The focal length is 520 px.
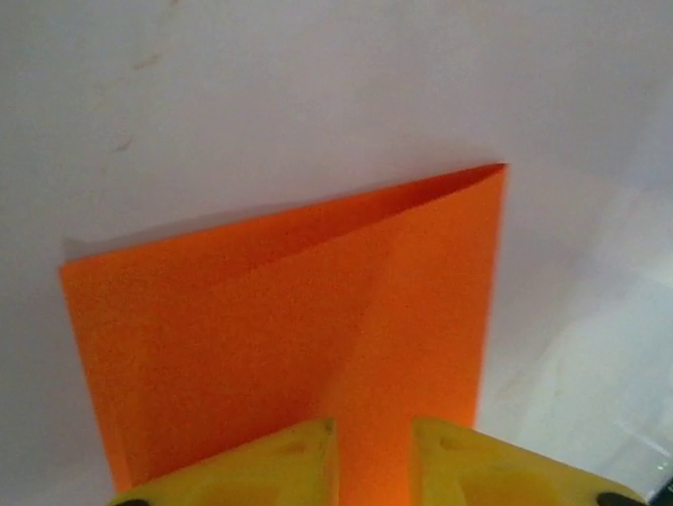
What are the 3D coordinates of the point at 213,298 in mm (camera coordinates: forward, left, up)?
(90, 21, -8)

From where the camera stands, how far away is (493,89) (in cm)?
11.4

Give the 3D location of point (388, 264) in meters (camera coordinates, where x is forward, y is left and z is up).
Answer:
(0.112, -0.011, -0.003)

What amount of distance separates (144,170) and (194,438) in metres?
0.052

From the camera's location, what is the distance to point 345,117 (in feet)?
0.309

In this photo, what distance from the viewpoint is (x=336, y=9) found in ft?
0.279

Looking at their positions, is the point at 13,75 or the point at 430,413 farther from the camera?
the point at 430,413

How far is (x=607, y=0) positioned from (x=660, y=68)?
4.2cm

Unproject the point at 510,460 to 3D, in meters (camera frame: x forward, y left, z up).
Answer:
(0.072, -0.024, -0.029)

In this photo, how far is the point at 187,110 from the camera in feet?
0.255

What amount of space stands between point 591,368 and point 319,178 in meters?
0.168

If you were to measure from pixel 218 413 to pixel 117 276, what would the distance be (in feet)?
0.115

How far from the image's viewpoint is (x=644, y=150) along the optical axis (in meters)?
0.166

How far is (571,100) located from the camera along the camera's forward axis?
13.2 centimetres

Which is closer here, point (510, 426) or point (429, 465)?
point (429, 465)

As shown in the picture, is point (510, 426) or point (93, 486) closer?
point (93, 486)

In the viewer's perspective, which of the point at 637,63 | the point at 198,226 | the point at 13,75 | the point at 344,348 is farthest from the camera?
the point at 637,63

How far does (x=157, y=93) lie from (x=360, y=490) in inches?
4.38

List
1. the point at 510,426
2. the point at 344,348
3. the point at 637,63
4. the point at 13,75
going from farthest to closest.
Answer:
the point at 510,426
the point at 637,63
the point at 344,348
the point at 13,75

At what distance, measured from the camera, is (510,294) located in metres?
0.150

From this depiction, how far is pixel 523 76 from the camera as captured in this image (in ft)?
0.387

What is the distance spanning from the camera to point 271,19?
8.0cm

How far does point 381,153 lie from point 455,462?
0.190 feet
